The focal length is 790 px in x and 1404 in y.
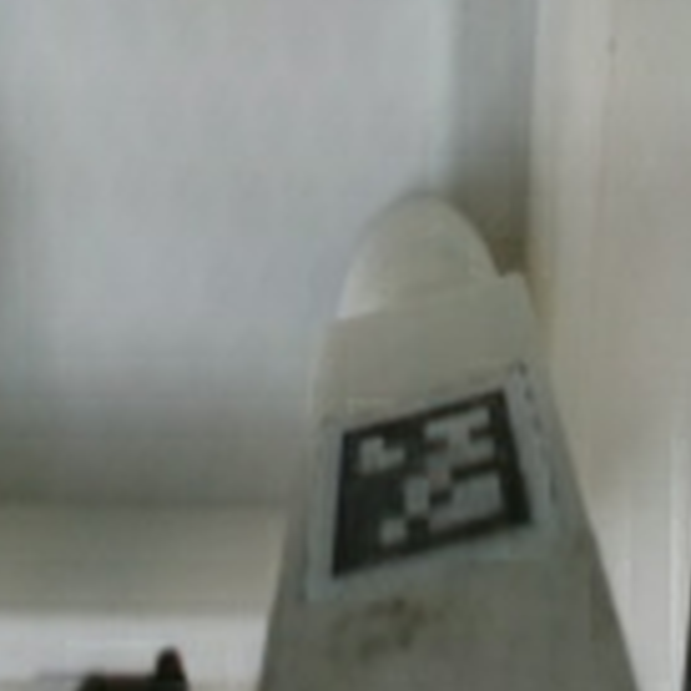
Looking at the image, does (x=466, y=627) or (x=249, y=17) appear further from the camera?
(x=249, y=17)

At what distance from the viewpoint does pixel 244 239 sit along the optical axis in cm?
14.9

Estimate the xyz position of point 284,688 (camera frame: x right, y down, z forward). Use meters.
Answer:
(-0.005, 0.016, 0.068)

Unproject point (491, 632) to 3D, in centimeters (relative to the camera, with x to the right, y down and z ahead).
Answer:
(1.3, 1.4, 6.8)

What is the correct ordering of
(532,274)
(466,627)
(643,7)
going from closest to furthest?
(466,627) < (643,7) < (532,274)

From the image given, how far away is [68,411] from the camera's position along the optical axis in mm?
155

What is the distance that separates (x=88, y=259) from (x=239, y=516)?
0.125 ft

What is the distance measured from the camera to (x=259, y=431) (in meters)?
0.155

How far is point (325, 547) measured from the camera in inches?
3.11

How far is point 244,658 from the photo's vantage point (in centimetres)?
13.4

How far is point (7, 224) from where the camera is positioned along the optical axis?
0.494ft

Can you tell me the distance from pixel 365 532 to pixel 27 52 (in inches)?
3.76

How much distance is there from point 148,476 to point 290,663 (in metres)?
0.092

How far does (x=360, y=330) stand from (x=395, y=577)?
0.037 m

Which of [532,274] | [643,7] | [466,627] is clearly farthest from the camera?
[532,274]

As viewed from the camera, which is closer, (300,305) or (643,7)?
(643,7)

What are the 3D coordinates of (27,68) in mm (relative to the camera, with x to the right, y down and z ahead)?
(-55, -27, 146)

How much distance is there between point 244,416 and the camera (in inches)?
6.07

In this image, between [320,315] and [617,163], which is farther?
[320,315]

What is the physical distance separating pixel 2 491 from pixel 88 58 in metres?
0.049

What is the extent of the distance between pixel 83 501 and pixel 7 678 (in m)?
0.026

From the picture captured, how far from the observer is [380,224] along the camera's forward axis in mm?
146

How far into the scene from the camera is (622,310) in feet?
0.402
